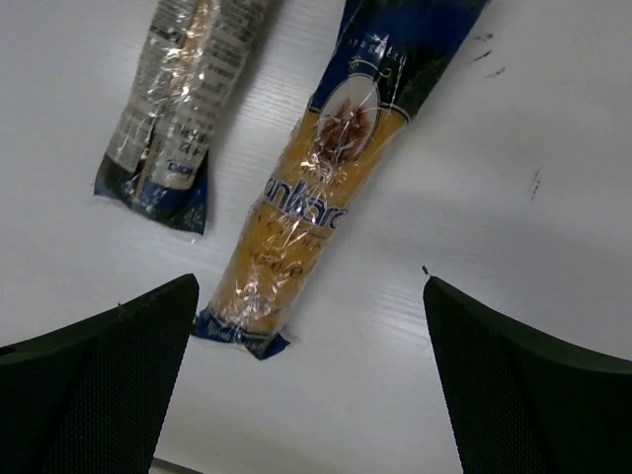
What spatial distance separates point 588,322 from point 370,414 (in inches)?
7.03

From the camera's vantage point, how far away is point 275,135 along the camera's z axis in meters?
0.266

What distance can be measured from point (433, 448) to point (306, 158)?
26.1 cm

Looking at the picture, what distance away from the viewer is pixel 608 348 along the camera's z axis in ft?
0.913

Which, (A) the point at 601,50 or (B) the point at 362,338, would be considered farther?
(B) the point at 362,338

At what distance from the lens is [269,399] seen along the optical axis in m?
0.326

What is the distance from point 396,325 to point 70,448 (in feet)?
0.793

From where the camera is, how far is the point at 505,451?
0.083 m

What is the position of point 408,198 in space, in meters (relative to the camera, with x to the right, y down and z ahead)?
(0.057, -0.024, 0.267)

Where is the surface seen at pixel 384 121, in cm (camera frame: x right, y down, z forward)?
(3.5, -6.5, 22.4)

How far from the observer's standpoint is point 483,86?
0.242 m

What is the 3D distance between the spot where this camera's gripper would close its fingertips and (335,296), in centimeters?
14.7

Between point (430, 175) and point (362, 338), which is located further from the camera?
point (362, 338)

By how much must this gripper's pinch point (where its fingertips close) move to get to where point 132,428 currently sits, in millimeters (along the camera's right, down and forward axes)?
(-45, 32, -49)

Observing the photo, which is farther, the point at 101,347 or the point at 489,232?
the point at 489,232

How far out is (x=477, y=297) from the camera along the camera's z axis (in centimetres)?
28.0

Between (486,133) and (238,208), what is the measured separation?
177 mm

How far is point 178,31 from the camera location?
8.90 inches

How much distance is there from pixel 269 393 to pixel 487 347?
270 mm

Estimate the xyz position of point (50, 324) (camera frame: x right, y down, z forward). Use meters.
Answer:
(-0.238, 0.078, 0.333)

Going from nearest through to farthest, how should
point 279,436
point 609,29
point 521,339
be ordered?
point 521,339, point 609,29, point 279,436

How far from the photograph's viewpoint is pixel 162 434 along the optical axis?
35.1cm

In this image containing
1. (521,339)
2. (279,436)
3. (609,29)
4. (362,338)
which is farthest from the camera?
(279,436)

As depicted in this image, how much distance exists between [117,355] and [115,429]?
0.018 meters

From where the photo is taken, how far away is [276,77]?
0.836 feet

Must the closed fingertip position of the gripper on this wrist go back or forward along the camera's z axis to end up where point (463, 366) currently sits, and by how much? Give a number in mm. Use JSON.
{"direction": "back", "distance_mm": 42}

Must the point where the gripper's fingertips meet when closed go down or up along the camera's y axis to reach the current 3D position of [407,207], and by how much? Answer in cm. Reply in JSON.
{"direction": "up", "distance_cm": 3.7}
